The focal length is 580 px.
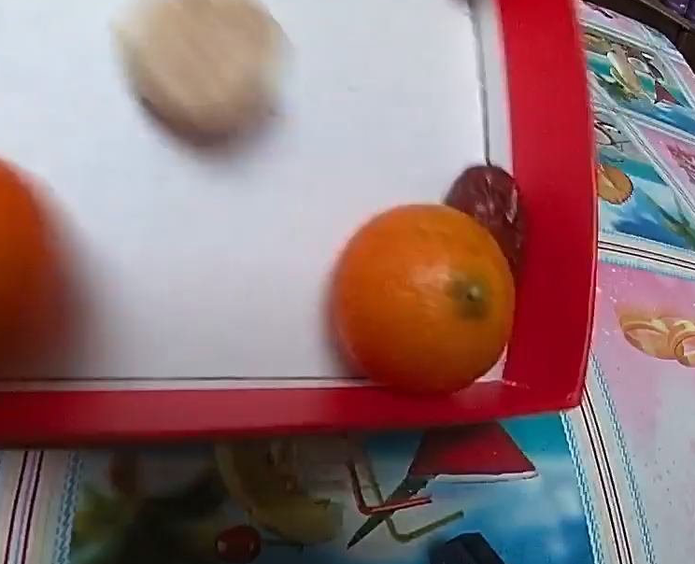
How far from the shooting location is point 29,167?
0.10 meters

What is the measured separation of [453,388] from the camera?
11.4cm

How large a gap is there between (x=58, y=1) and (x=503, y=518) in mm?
151

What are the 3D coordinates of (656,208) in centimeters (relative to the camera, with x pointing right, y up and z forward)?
(15.6, 4.1, 25.6)

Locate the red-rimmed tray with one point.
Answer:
[546,139]

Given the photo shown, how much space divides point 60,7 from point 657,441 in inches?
7.52

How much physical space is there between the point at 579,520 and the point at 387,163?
9.7 centimetres

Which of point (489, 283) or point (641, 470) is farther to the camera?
point (641, 470)

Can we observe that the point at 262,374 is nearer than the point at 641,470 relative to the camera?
Yes

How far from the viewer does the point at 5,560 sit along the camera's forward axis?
89mm

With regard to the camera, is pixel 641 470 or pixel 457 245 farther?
pixel 641 470

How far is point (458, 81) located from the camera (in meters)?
0.14

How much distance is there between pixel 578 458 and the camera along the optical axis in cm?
14.1

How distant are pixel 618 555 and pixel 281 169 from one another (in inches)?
4.85

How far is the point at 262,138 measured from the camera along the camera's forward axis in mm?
118

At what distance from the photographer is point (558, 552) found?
0.395 ft

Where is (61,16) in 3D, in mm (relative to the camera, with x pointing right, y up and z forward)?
(-55, 59, 102)

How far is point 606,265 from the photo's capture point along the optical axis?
20.5 centimetres
